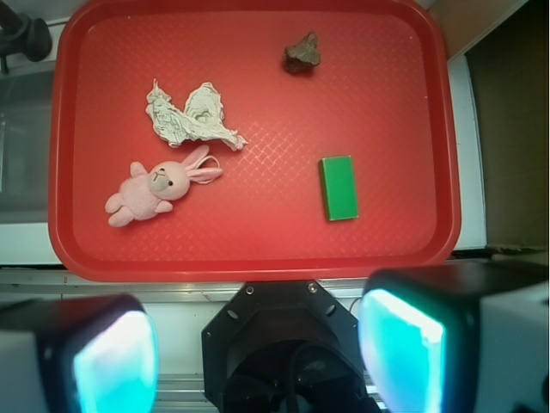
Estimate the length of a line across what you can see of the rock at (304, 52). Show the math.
True span ≈ 3.3 cm
Edge pixels: (283, 56), (317, 50)
Span in pixels = √((317 − 283)² + (56 − 50)²) = 35 px
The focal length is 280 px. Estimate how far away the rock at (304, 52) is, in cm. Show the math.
Depth = focal length × true span ÷ span in pixels = 280 × 3.3 ÷ 35 = 26.4 cm
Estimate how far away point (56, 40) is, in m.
0.296
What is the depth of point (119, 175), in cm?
28.5
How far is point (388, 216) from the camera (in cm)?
28.8
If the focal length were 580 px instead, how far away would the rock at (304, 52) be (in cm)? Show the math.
Depth = focal length × true span ÷ span in pixels = 580 × 3.3 ÷ 35 = 54.7 cm
